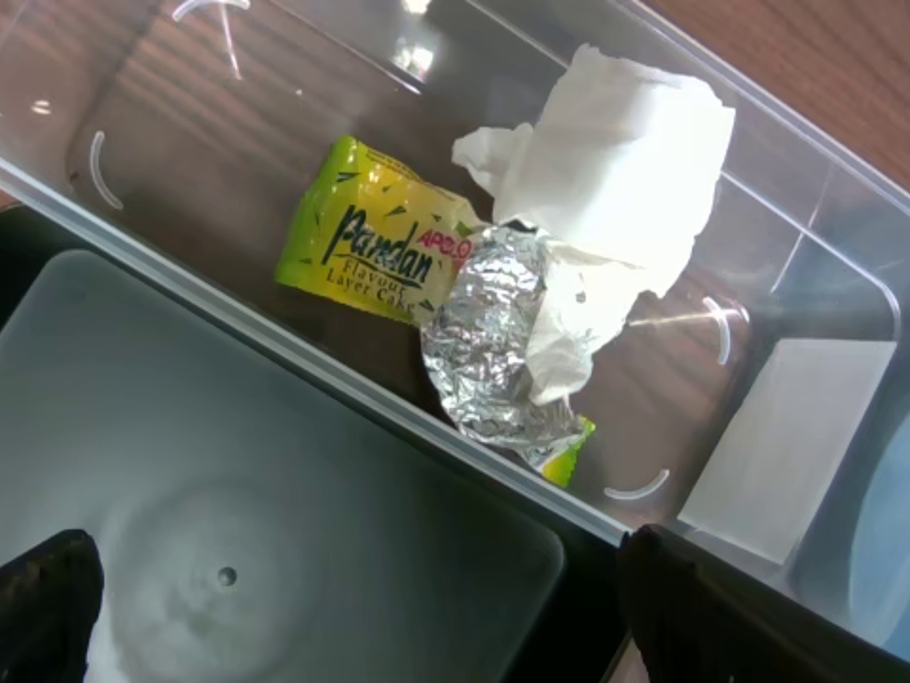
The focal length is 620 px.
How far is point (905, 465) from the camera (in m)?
0.193
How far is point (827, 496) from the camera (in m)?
0.208
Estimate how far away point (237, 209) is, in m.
0.246
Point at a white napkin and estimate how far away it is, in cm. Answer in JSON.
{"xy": [605, 177], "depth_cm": 20.0}
